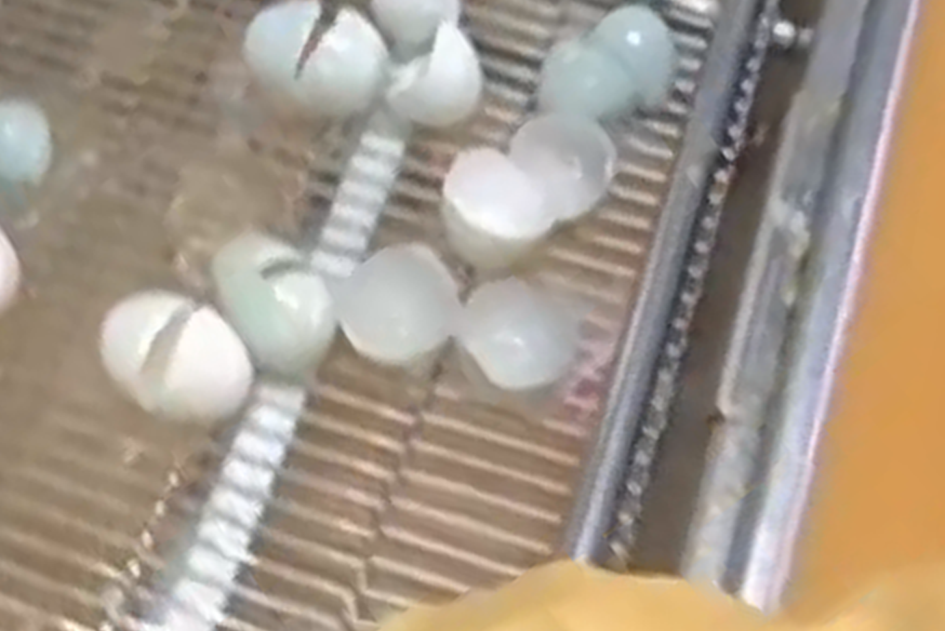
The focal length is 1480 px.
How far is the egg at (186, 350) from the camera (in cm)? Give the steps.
Endpoints: (99, 359), (250, 359)
Actual span ≈ 5.9 cm
Apparent span = 250 - 99 = 151 px
Depth = focal length * actual span / apparent span = 1480 * 5.9 / 151 = 57.8 cm
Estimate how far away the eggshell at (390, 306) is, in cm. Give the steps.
Endpoints: (398, 243), (397, 370)
Actual span ≈ 5.0 cm
Apparent span = sqrt((398 - 397)^2 + (370 - 243)^2) = 127 px
Depth = focal length * actual span / apparent span = 1480 * 5.0 / 127 = 58.3 cm
